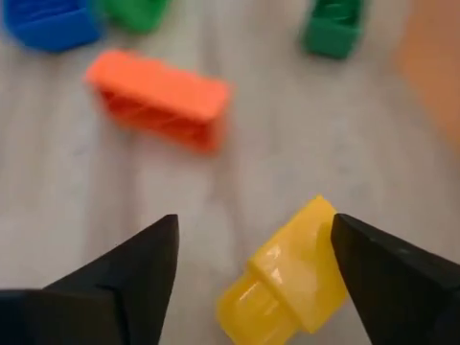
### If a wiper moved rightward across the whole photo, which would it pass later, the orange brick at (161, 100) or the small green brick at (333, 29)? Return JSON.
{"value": "the small green brick"}

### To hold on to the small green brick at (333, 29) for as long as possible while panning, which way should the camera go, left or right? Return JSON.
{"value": "right"}

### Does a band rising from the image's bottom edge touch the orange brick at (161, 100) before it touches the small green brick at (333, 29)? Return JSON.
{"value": "yes"}

